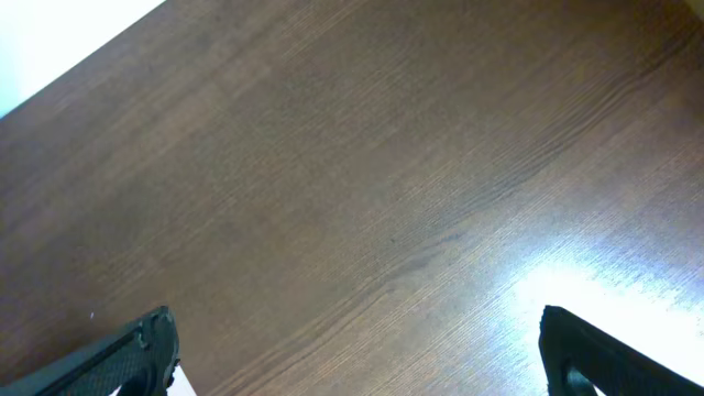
Question: How far into the scene is the spot at pixel (524, 105), counting from the camera, in metres?
Answer: About 0.399 m.

Question: Is the spot at pixel (348, 107) nearer than 0.2 m to the camera or not? Answer yes or no.
Answer: No.

Question: So how far is the spot at pixel (524, 105) from the spot at pixel (539, 133), in metres?
Answer: About 0.036 m.

Question: How far back from the lens is the spot at pixel (57, 31), in metres?
Answer: About 0.361 m.

